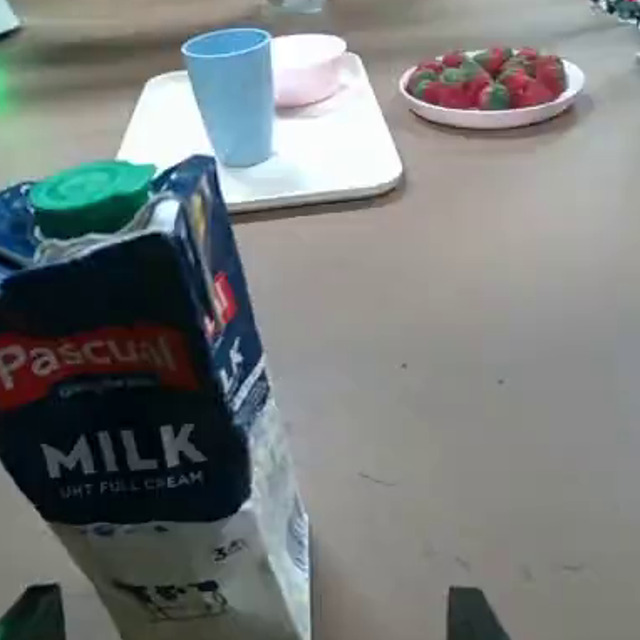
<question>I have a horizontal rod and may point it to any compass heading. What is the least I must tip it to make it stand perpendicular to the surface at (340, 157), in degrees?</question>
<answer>87</answer>
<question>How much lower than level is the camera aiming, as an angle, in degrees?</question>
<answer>38</answer>
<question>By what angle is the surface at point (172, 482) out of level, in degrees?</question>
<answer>85</answer>
